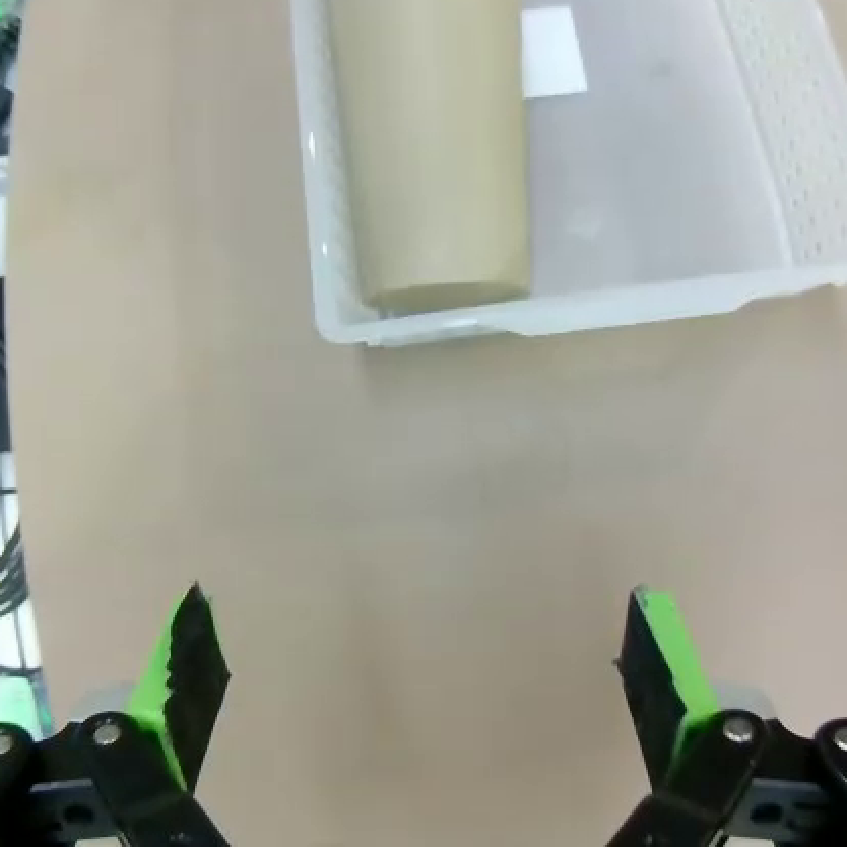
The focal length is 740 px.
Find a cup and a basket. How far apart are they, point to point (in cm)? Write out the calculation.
Cup: pixel (427, 100), depth ~ 24.9 cm
Basket: pixel (774, 139), depth ~ 30.6 cm
Offset in the image plane ~ 16.6 cm
Depth offset = 30.6 - 24.9 = 5.7 cm
Distance = sqrt(offset in the image plane**2 + depth offset**2) = sqrt(16.6**2 + 5.7**2) = 17.6 cm
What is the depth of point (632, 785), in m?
0.28
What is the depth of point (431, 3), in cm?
24.6
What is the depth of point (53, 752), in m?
0.09
